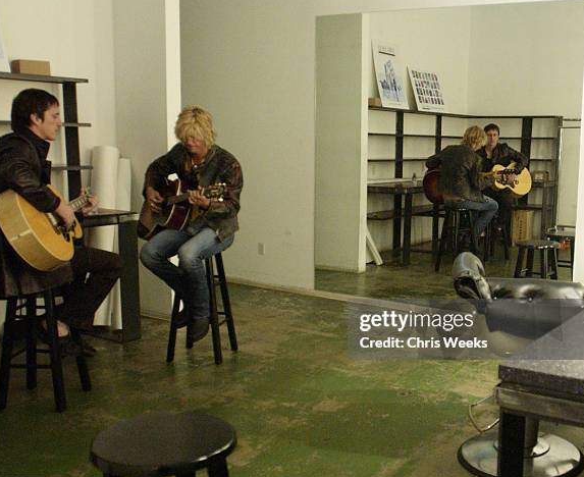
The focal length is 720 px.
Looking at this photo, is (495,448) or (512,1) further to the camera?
(512,1)

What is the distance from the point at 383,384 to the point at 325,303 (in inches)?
79.0

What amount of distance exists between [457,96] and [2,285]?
3714 millimetres

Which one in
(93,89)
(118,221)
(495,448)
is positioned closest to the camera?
(495,448)

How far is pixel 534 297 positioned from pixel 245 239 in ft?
12.1

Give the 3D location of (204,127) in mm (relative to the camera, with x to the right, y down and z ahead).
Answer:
(-523, -660, 4330)

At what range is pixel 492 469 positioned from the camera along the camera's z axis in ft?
9.93

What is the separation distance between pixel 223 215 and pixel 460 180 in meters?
2.28

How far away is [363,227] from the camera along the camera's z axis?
6310 mm

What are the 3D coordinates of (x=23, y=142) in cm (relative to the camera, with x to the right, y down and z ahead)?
(-131, -47, 354)

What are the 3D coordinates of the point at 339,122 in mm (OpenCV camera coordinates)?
(410, -989, 6204)

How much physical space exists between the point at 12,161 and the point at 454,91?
3.54 meters

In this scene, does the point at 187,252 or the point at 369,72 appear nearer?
the point at 187,252

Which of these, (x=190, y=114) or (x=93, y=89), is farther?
(x=93, y=89)

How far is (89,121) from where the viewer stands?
18.2 feet

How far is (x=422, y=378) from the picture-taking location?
4244 millimetres

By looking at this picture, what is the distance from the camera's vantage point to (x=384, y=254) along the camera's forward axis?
6.37 meters

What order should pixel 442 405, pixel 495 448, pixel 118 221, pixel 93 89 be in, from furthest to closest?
pixel 93 89 → pixel 118 221 → pixel 442 405 → pixel 495 448

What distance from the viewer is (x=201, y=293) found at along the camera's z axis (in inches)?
172

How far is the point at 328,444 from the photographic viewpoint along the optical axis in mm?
3311

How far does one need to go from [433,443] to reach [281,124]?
380cm

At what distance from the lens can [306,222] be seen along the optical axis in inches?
254

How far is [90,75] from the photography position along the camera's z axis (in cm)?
555
